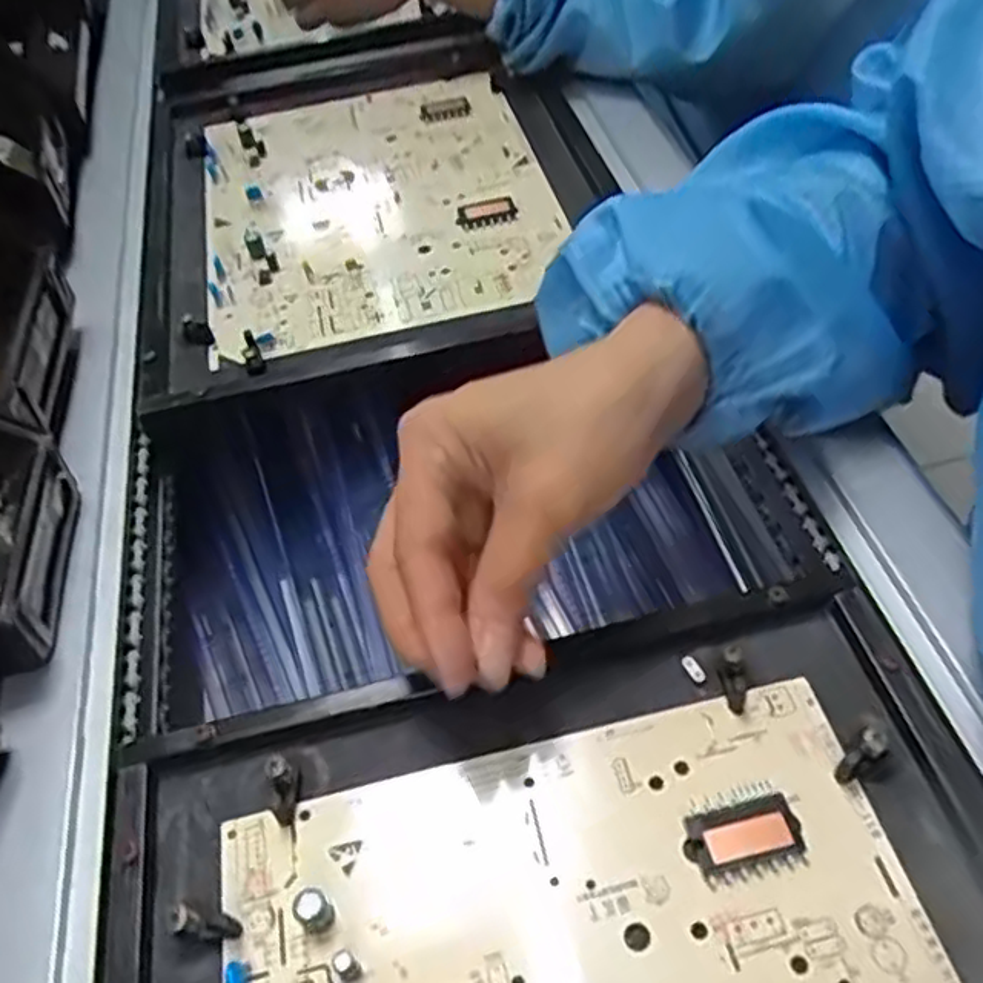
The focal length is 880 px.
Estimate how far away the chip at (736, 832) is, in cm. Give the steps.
Endpoints: (684, 855), (799, 822)
Physical size ~ 3.8 cm
Size in pixels = sqrt((799 - 684)**2 + (855 - 822)**2) = 120 px
Distance from the camera = focal length * physical size / size in pixels = 880 * 3.8 / 120 = 27.9 cm
